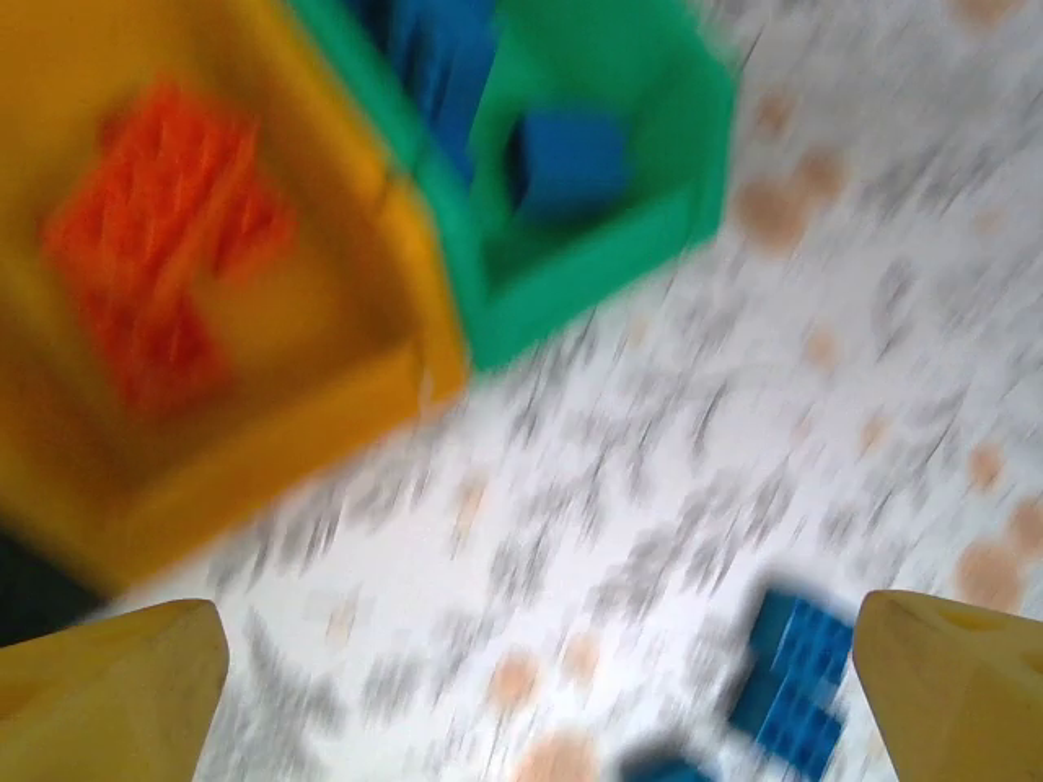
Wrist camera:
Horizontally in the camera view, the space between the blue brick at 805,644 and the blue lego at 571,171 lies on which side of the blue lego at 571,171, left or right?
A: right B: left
A
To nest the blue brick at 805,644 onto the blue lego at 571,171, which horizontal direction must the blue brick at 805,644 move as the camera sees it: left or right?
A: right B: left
B
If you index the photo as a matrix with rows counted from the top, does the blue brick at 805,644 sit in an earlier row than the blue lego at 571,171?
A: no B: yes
A
